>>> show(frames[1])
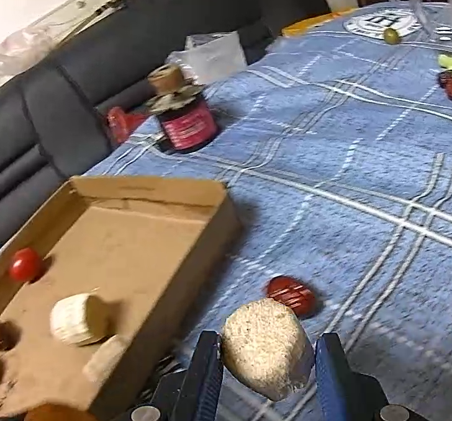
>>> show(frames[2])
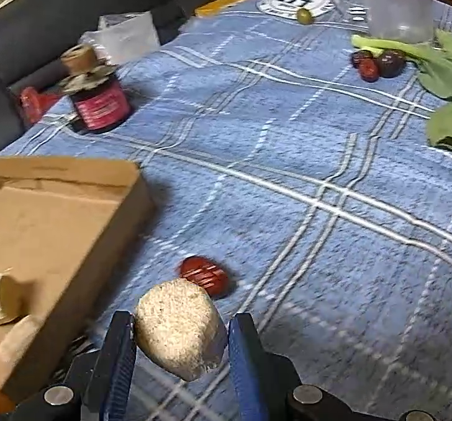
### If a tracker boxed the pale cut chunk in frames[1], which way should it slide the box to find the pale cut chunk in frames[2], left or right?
Left

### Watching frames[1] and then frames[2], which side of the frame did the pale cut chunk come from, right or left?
Right

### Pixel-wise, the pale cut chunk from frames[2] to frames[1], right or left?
Right

